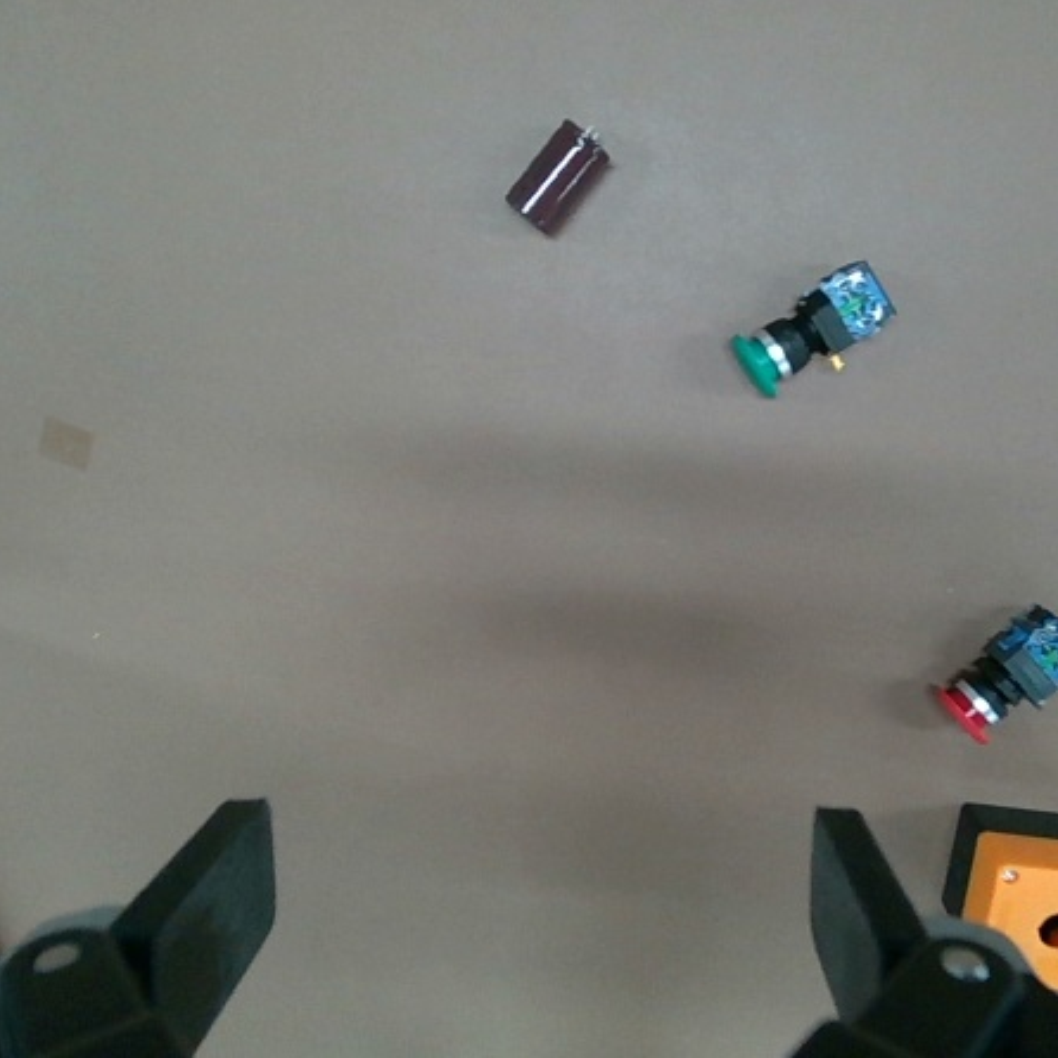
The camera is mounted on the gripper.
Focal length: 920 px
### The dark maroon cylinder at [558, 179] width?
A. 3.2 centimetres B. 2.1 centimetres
A

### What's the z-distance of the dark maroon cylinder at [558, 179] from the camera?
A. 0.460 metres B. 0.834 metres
A

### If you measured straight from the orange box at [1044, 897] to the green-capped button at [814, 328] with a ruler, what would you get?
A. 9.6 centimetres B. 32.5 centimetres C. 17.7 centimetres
B

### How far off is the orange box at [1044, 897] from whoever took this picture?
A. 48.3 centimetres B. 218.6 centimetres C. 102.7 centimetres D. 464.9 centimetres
A

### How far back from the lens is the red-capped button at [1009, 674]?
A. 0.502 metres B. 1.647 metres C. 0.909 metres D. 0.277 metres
A

